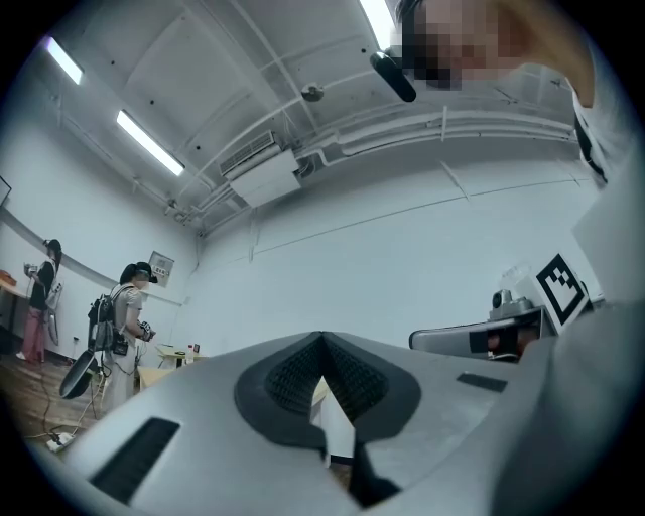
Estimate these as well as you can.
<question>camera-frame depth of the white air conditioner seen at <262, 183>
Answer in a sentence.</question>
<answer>The picture puts the white air conditioner seen at <262, 183> at a depth of 1846 millimetres.</answer>
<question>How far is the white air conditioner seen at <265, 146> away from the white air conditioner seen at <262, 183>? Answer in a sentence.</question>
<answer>The distance of the white air conditioner seen at <265, 146> from the white air conditioner seen at <262, 183> is about 514 millimetres.</answer>
